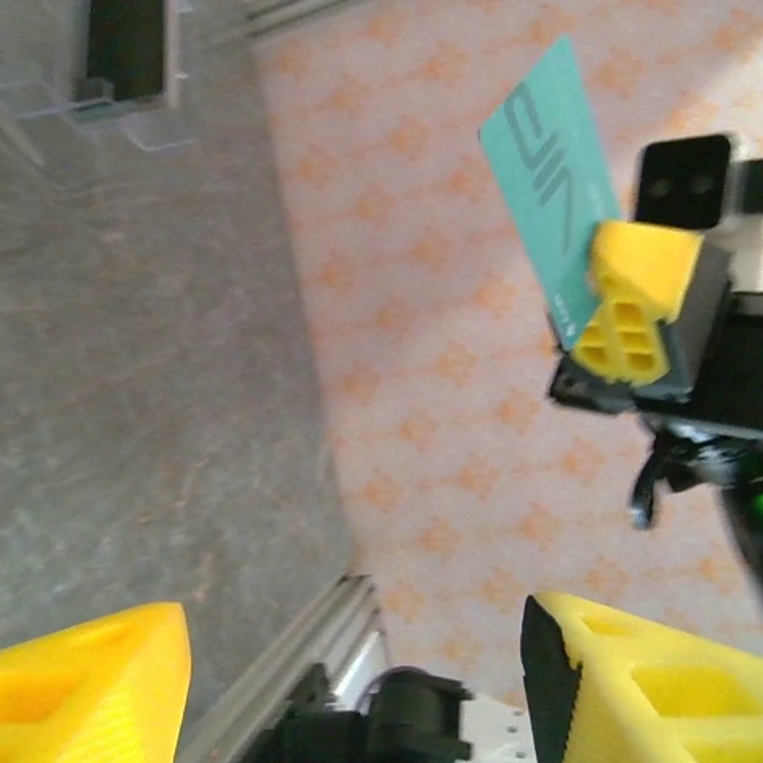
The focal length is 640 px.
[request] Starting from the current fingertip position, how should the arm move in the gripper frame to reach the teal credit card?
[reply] It needs 5.4 centimetres to the right, 5.4 centimetres up and 13.4 centimetres forward.
